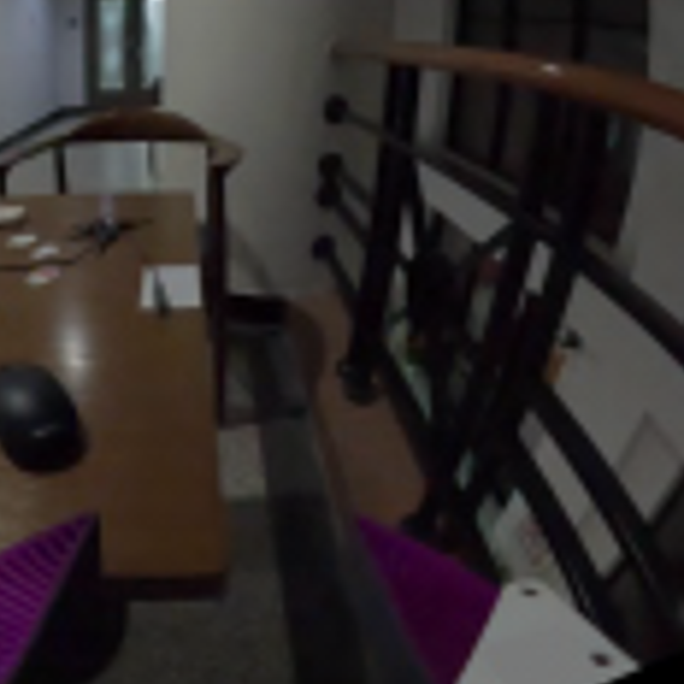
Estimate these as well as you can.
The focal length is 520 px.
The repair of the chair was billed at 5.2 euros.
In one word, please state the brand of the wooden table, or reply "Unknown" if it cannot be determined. Unknown
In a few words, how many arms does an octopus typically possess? Eight arms.
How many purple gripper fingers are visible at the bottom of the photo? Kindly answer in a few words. Two purple fingers.
I want to know how far the stair railing at (563,238) is from the camera. (in m) Roughly is fine. Digits only. 0.59
Compared with pixel (480,380), is pixel (344,616) farther from the camera? Write 1 for yes and 0 for no. 1
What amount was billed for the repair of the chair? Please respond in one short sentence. The repair was billed at 5.2 euros.
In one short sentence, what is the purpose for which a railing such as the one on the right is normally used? It is normally used to prevent people from falling and to provide a handhold.
Where along the depth axis is the dark mouse at (32,409), counting from the camera? (in m) Roughly is fine. Digits only. 0.28
